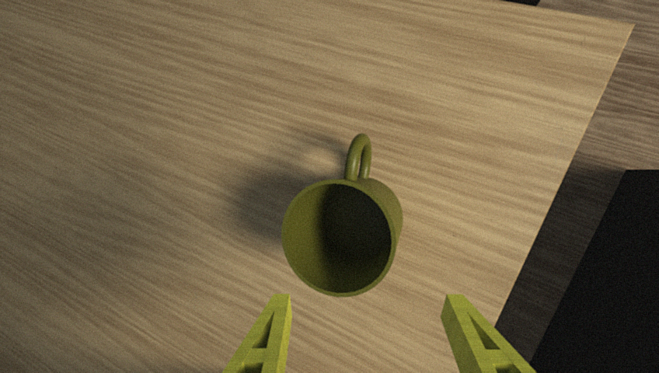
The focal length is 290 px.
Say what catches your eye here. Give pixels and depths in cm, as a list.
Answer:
- mug [343,228]: 29.2 cm

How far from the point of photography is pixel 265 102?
0.315m

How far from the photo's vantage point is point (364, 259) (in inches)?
10.95

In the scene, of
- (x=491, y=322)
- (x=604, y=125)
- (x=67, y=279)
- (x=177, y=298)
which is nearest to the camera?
(x=491, y=322)

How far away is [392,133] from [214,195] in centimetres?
21.4

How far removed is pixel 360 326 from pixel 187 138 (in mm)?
291

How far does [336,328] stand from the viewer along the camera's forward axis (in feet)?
0.999

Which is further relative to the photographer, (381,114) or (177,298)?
(177,298)

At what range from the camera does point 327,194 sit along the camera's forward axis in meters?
0.284

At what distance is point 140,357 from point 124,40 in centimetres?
41.8

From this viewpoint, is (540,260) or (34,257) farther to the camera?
(540,260)

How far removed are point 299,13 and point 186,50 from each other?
0.146 meters

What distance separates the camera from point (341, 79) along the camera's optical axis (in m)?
0.289

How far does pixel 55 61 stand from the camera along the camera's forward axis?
16.01 inches

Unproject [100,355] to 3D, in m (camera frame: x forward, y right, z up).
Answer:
(0.411, -0.326, -0.241)

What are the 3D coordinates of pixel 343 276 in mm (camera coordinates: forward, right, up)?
(234, 12, -73)

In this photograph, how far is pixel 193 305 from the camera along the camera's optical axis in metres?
0.358

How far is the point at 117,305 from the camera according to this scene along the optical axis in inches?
15.60
